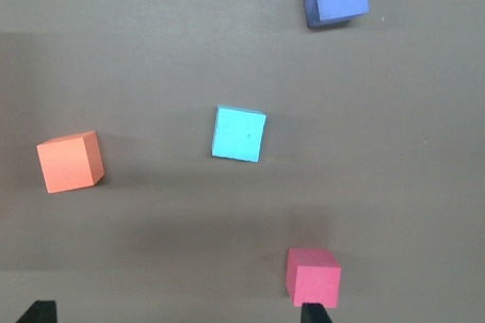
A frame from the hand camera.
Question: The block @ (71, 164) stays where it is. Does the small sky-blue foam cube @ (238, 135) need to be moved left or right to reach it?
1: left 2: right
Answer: 1

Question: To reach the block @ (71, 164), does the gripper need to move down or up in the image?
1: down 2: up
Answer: 2

